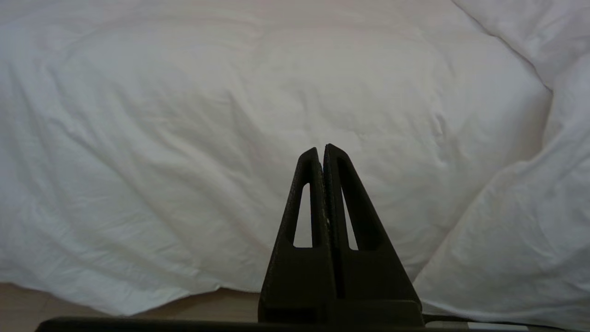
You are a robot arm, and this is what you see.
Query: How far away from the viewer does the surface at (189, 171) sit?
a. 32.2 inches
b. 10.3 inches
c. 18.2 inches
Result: c. 18.2 inches
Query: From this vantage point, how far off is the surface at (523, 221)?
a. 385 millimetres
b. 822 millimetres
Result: a. 385 millimetres
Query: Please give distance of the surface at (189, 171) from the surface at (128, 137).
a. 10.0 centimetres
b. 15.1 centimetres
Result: a. 10.0 centimetres
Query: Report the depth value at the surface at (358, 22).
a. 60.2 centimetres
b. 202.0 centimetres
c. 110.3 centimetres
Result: a. 60.2 centimetres
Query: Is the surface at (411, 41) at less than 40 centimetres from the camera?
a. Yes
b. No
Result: b. No
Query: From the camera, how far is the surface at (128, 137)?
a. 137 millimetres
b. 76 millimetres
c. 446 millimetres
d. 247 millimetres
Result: c. 446 millimetres
